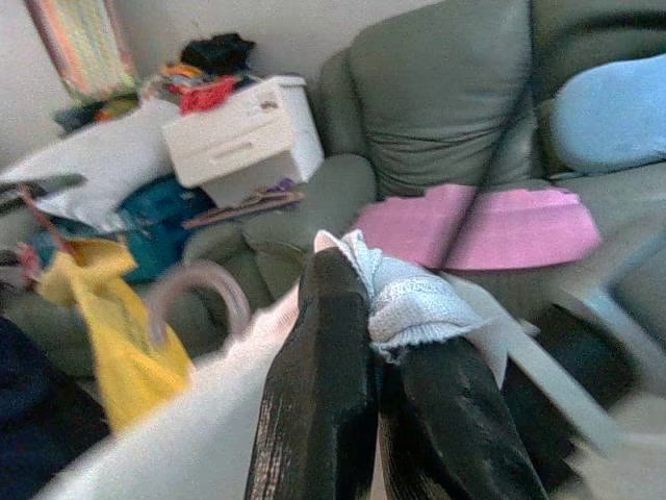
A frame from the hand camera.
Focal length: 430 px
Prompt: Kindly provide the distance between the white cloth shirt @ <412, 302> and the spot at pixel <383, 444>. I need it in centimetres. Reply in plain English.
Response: Straight-line distance, the white cloth shirt @ <412, 302> to the spot at pixel <383, 444>: 2.2 centimetres.

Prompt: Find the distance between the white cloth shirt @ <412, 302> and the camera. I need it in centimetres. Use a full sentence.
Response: The distance between the camera and the white cloth shirt @ <412, 302> comes out to 6.8 centimetres.

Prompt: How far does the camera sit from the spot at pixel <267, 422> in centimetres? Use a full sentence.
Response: The camera is separated from the spot at pixel <267, 422> by 5.9 centimetres.

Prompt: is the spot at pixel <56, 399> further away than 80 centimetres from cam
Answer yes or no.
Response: No.

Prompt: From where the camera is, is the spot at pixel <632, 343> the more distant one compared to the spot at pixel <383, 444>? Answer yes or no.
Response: Yes.

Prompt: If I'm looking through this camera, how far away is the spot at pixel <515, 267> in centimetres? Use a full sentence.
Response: The spot at pixel <515, 267> lies at roughly 80.9 centimetres from the camera.

